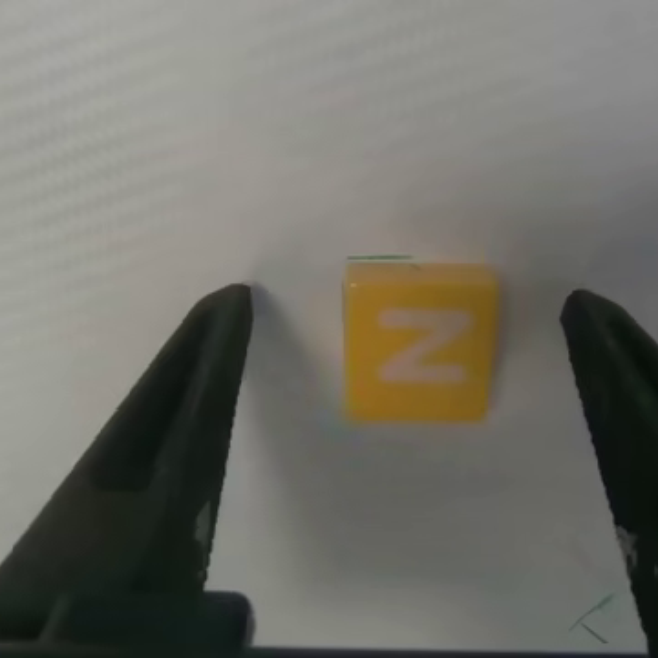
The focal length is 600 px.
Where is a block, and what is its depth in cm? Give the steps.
Position in the image: (419, 304)
Edge pixels: (346, 342), (496, 342)
Span in pixels = 496 - 346 = 150 px
Real span ≈ 2.9 cm
Distance from the camera = focal length * real span / span in pixels = 600 * 2.9 / 150 = 11.6 cm
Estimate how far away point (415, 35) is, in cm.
10.8
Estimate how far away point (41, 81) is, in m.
0.111
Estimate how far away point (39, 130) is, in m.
0.114
